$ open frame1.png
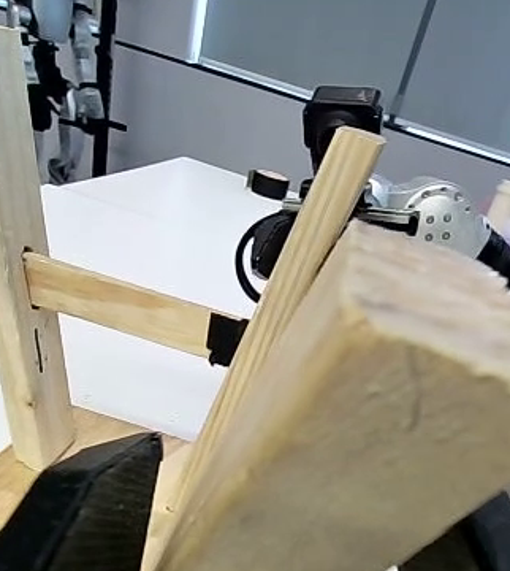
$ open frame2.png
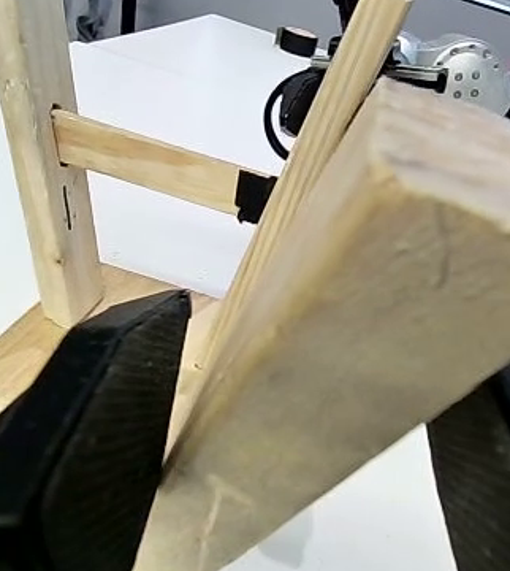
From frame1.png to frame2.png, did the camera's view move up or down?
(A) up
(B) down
(B) down
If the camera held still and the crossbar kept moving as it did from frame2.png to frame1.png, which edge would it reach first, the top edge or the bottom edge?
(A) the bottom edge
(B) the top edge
(A) the bottom edge
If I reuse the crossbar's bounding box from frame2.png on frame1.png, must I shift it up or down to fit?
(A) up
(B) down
(B) down
